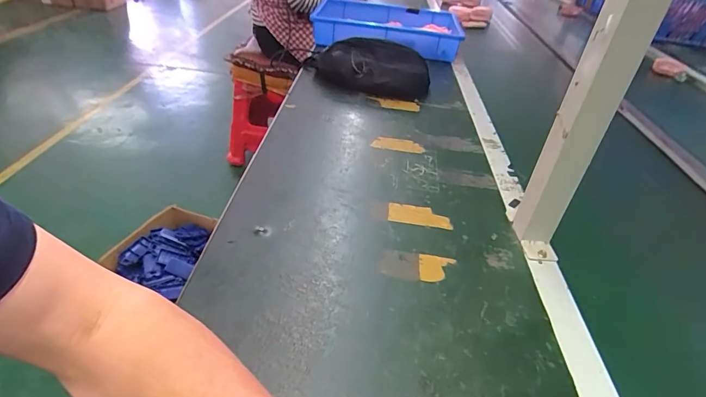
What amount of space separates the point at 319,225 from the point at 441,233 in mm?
166

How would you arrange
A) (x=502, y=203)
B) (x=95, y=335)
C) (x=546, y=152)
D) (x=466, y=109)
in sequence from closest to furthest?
(x=95, y=335) < (x=546, y=152) < (x=502, y=203) < (x=466, y=109)

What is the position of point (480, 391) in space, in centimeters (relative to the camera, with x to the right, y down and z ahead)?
(11.6, 17.7, 36.8)

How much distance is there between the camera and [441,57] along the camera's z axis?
4.114 ft

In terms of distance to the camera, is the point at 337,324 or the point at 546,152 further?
the point at 546,152

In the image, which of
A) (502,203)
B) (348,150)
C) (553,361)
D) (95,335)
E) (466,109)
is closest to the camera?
(95,335)

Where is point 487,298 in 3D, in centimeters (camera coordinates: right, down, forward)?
(15.4, 11.4, 46.0)

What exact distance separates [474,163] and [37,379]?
1126mm

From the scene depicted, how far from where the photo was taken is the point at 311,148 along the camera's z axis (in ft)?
2.255

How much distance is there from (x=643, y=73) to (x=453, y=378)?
154.7 cm

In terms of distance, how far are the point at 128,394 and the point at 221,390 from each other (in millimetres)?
64

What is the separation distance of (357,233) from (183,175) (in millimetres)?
1654

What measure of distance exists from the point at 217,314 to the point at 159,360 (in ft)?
0.357

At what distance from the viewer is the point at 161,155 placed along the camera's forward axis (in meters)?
2.018

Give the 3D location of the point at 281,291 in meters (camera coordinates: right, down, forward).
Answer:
(-0.078, 0.101, 0.436)

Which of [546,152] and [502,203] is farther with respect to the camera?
[502,203]

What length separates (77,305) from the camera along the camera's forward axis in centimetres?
28.4

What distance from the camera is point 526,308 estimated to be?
45.0 cm

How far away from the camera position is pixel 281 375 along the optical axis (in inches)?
14.23

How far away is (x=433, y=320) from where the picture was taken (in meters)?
0.424

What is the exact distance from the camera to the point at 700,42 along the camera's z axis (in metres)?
1.845

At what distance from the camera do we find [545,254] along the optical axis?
525mm
